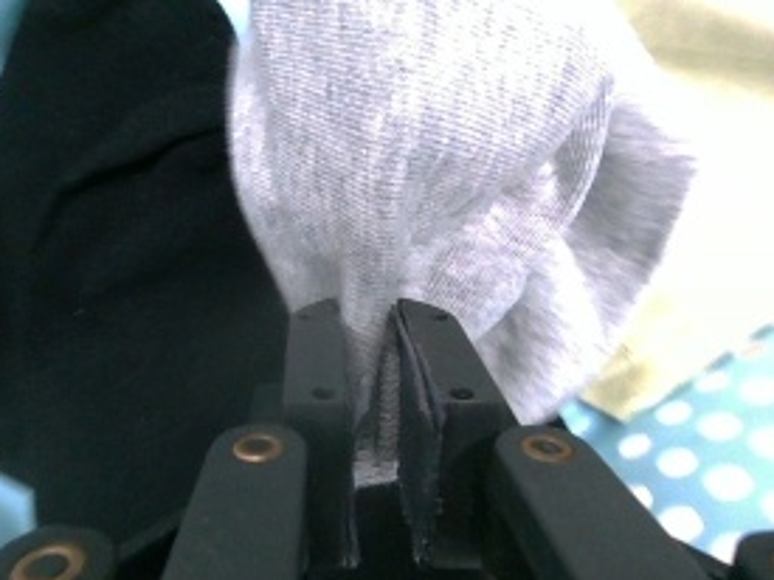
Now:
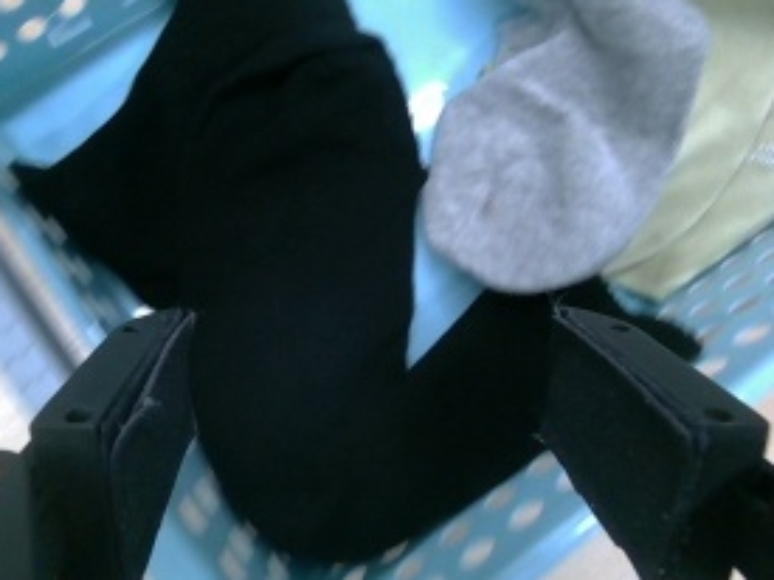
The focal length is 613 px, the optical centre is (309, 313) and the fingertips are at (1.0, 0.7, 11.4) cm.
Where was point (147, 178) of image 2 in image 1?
out of view
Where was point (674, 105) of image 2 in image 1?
[655, 221]
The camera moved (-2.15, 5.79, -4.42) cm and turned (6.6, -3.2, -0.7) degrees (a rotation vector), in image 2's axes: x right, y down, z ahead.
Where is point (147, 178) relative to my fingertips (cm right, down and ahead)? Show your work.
Same point in image 1: out of view, so can't triangulate
Estimated depth ≈ 19.1 cm
Right of the camera = (x − centre x) × depth / focal length = (147 − 309) × 19.1 / 613 = -5.0 cm
Down from the camera = (y − centre y) × depth / focal length = (178 − 313) × 19.1 / 613 = -4.2 cm
Offset = (right, down, depth) − fingertips = (-5.0, -4.2, 19.1) − (1.0, 0.7, 11.4) = (-6.0, -4.9, 7.7) cm
Between the fingers? no
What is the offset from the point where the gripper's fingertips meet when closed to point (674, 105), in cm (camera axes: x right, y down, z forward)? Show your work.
Same point in image 1: (655, 221)
Lens distortion: small
With the camera's turn undone = (655, 221) rotated by (-6.6, 3.2, 0.7) degrees = (698, 295)
Disparity in y = 295 − 105 = 190 px
Pixels from centre = 295 − 313 = -18 px
Depth = (focal length × move down − pixels from centre × move ahead) / disparity = (613 × 5.79 − (-18) × (-4.42)) / 190 = (3549.27 − 79.56) / 190 = 3469.71 / 190 = 18.3 cm
Right of the camera = (x − centre x) × depth / focal length = (674 − 309) × 18.3 / 613 = 10.9 cm
Down from the camera = (y − centre y) × depth / focal length = (105 − 313) × 18.3 / 613 = -6.2 cm
Offset = (right, down, depth) − fingertips = (10.9, -6.2, 18.3) − (1.0, 0.7, 11.4) = (9.9, -6.9, 6.9) cm
Between the fingers? no
